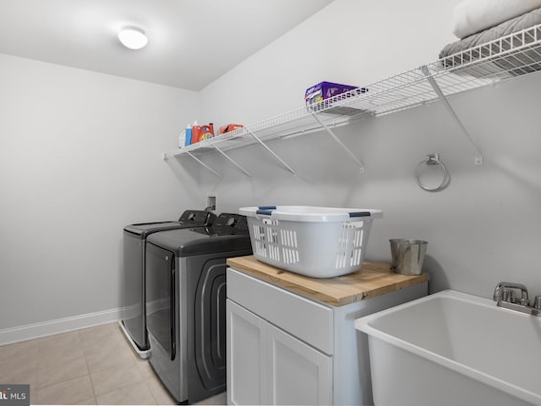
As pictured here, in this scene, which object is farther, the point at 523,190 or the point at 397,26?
the point at 397,26

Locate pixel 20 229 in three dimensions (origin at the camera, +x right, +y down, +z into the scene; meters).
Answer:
(-2.08, 0.22, 2.68)

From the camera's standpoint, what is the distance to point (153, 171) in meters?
3.31

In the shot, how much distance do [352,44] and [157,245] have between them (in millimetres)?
1703

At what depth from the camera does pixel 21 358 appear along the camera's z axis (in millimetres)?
2404

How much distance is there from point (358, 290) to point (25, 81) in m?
3.13

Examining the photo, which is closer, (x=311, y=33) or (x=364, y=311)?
(x=364, y=311)

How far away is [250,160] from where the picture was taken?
270cm

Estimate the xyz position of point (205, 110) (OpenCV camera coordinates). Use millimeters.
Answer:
(-695, -990, 3474)

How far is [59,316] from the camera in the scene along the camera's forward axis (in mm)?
2853

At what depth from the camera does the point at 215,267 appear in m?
1.97

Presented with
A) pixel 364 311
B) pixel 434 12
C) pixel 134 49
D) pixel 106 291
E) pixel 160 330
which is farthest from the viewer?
pixel 106 291

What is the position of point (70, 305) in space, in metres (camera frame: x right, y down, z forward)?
(-1.80, 0.93, 2.91)

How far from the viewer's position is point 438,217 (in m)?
1.44

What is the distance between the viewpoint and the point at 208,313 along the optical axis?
1945 millimetres

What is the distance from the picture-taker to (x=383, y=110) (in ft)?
5.41

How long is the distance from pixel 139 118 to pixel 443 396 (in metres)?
3.26

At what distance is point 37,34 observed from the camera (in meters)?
2.32

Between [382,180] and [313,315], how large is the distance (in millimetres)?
849

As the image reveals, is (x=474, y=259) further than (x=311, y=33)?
No

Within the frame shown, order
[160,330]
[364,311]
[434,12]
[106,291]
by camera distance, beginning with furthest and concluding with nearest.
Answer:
[106,291]
[160,330]
[434,12]
[364,311]

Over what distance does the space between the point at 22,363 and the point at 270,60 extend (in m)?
2.89

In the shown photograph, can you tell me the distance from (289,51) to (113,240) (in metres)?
2.32
